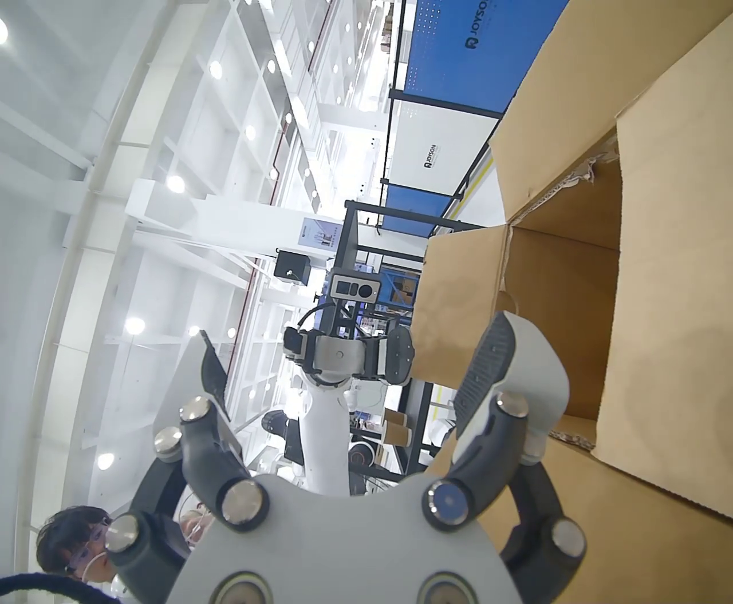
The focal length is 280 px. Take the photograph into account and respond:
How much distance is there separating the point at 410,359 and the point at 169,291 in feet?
14.469

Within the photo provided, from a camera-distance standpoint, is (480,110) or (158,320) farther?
(158,320)

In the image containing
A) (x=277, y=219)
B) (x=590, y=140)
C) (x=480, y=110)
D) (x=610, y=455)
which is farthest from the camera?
(x=277, y=219)

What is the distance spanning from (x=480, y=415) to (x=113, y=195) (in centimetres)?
369.5

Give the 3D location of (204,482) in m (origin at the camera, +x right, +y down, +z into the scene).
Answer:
(-0.036, 0.041, 0.064)

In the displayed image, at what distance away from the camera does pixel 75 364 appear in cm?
259.8

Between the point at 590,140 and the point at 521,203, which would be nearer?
the point at 590,140

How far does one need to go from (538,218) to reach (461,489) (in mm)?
347

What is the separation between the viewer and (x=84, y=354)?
8.507ft

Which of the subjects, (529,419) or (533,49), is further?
(533,49)

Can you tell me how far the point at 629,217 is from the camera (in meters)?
0.161

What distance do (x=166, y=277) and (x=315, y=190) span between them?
335.1 centimetres

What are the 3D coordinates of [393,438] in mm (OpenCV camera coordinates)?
(102, 415, 851)

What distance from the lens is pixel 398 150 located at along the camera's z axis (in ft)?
9.692

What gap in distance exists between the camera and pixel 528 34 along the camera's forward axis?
162.2 centimetres

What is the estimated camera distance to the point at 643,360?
0.134 meters

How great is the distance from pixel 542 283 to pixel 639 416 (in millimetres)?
237

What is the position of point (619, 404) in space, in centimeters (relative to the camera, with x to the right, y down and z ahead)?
(14.1, 5.3, 14.2)

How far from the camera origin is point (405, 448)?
0.841 meters

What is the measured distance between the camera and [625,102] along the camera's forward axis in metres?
0.168

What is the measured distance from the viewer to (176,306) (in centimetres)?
396.1

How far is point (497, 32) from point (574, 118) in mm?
2320

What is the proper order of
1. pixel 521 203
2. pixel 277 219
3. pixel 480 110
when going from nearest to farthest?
pixel 521 203
pixel 480 110
pixel 277 219
